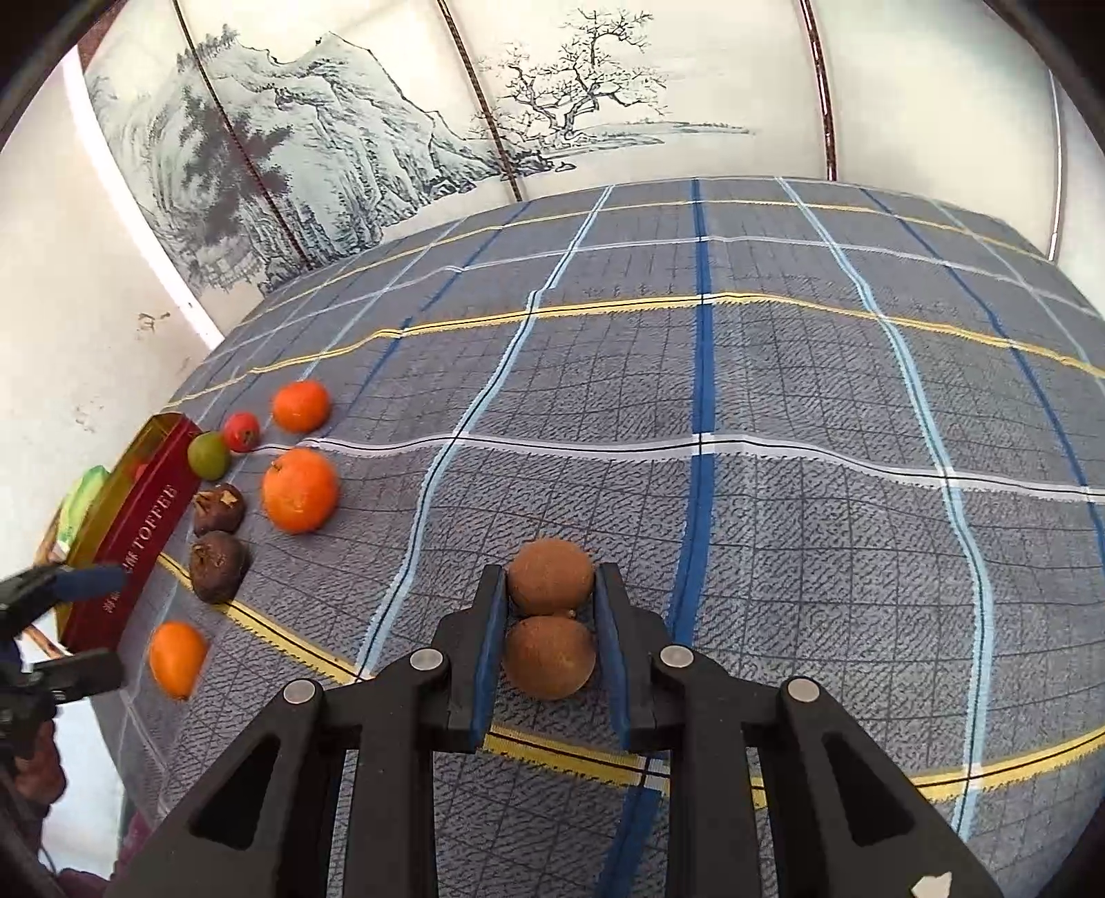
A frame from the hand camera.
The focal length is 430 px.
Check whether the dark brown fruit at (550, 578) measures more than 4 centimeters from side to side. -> nope
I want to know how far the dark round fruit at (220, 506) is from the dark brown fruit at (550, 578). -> 21.4 centimeters
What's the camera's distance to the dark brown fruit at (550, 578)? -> 11.3 centimeters
